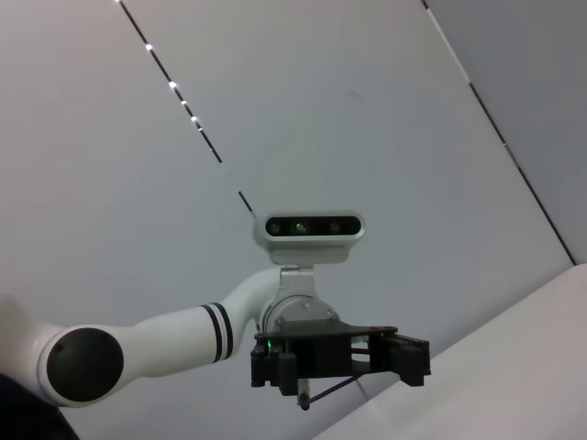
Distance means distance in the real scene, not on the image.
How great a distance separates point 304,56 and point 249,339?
44.9cm

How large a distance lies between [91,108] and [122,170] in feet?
0.332

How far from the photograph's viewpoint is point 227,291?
0.868 meters

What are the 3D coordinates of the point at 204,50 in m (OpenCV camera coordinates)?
(-0.144, -0.260, 0.850)

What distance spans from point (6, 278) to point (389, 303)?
579mm

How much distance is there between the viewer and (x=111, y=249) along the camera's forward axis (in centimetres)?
84.0

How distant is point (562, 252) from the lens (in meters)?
0.904

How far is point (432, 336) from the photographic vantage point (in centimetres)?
90.0

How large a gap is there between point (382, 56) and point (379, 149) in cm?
14.4

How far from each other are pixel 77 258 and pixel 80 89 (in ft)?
0.821

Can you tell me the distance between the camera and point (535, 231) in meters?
0.899

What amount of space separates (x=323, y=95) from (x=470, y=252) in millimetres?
345

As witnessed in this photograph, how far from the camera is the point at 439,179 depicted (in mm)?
889

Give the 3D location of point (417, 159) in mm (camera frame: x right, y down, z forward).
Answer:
(188, -99, 885)

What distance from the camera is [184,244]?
33.72 inches

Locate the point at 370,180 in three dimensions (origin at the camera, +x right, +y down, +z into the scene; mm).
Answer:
(112, -66, 884)

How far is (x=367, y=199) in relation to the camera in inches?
34.85

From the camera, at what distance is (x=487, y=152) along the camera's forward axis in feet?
2.911
